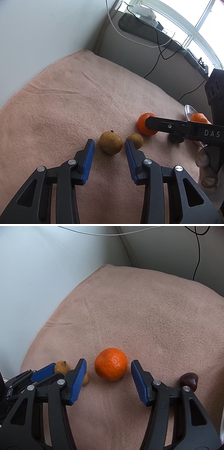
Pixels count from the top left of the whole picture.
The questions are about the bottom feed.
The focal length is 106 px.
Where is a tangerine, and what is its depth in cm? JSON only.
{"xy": [110, 364], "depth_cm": 11.1}
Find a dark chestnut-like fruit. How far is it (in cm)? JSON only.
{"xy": [189, 380], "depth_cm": 7.7}
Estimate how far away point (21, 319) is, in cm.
19.4
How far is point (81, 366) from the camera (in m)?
0.104
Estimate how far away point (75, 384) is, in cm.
7.8
